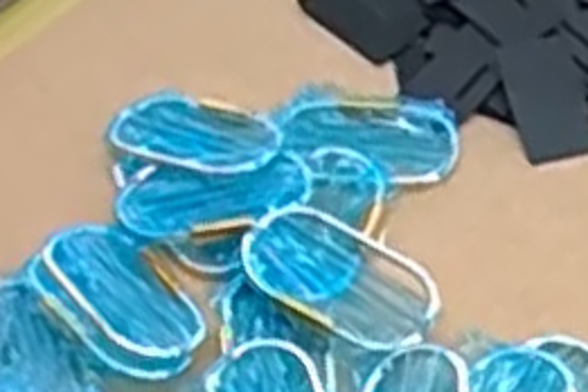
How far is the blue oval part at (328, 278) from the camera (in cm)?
41.2
